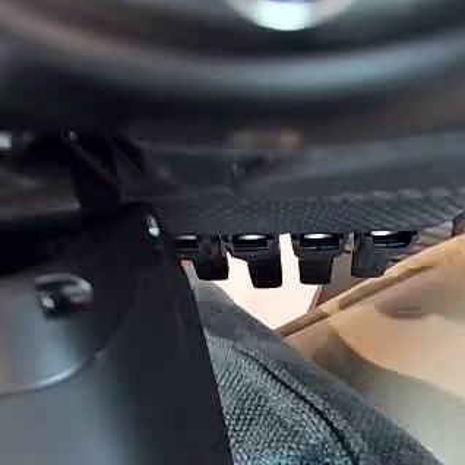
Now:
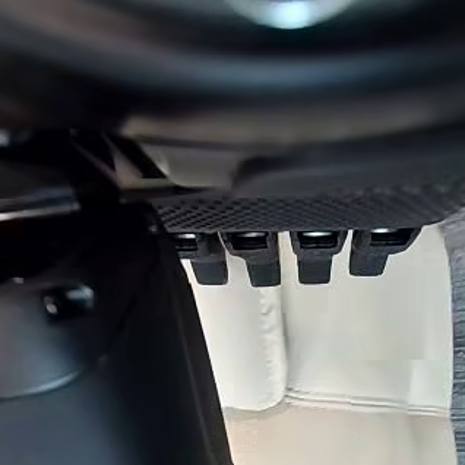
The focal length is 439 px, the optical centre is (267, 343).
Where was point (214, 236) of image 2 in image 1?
on the gripper
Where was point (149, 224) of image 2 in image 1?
on the gripper
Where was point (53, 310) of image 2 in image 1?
on the gripper
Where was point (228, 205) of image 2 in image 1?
on the gripper
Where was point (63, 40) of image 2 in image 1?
on the gripper
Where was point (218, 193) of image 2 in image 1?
on the gripper
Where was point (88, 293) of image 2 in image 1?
on the gripper
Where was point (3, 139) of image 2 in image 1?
on the gripper
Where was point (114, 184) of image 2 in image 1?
on the gripper
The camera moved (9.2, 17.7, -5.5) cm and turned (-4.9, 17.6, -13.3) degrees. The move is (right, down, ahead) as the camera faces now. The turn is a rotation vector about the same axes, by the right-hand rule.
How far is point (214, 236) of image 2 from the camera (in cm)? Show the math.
Same point in image 1: it moves with the camera, so can't triangulate
Depth ≈ 10.4 cm
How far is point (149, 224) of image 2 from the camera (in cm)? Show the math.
Same point in image 1: it moves with the camera, so can't triangulate
Depth ≈ 6.2 cm
